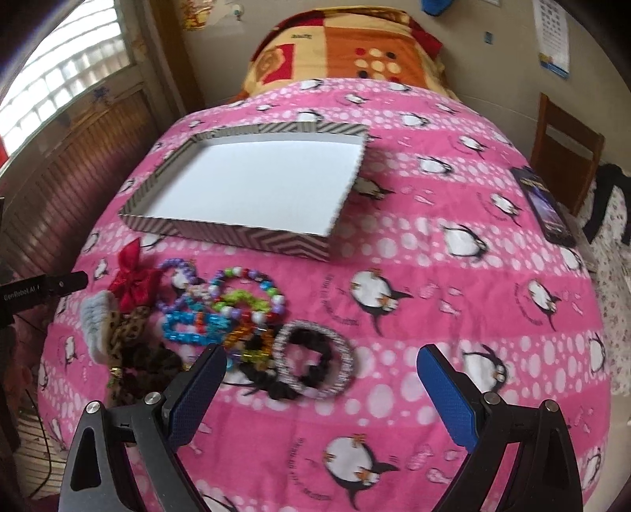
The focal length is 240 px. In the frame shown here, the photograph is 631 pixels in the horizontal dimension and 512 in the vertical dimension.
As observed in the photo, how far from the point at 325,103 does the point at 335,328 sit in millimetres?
436

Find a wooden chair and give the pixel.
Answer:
[564, 145]

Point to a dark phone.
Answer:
[546,205]

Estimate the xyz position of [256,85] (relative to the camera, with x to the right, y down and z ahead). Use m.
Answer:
(-0.166, -0.525, 0.486)

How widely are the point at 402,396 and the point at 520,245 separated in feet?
0.734

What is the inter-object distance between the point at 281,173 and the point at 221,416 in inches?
11.44

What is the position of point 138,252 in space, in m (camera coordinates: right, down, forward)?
(-0.212, -0.032, 0.230)

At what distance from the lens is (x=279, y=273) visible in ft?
0.729

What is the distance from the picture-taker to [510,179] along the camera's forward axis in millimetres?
269

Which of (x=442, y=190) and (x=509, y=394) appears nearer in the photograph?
(x=509, y=394)

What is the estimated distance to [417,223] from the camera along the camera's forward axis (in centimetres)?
23.8

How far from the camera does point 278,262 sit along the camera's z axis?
0.228m

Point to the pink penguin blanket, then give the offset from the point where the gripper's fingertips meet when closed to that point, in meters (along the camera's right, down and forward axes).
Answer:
(434, 275), offset (0.105, -0.040, 0.074)

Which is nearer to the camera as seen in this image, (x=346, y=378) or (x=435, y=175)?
(x=346, y=378)

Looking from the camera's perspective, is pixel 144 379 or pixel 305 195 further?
pixel 305 195

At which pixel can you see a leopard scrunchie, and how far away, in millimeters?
[130, 331], 173 millimeters

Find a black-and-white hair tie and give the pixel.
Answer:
[315, 358]

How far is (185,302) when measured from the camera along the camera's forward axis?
0.211 m

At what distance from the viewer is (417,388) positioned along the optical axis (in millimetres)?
156

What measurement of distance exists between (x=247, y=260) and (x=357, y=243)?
0.358ft

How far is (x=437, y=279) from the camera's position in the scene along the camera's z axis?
20.1cm

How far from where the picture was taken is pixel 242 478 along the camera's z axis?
13.0 centimetres
